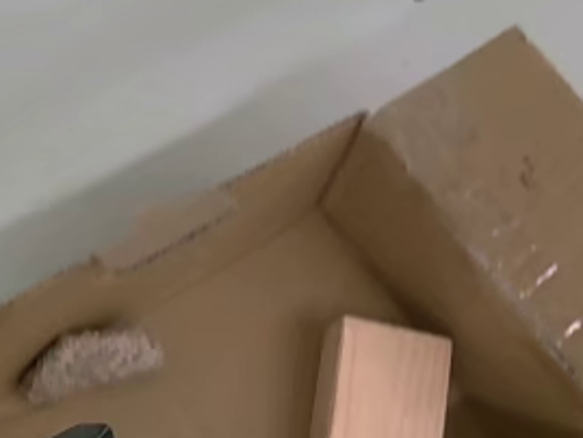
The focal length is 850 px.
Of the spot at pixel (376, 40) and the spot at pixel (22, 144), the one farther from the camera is the spot at pixel (376, 40).
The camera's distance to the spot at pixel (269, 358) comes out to 46 cm.
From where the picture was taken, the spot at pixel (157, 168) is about 50 cm away.
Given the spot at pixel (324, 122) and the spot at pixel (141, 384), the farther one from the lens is the spot at pixel (324, 122).
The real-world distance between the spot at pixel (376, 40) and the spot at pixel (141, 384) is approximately 28 cm.
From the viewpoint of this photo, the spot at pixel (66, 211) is 47 cm away.
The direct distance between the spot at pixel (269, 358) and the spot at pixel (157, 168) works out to 13 cm.
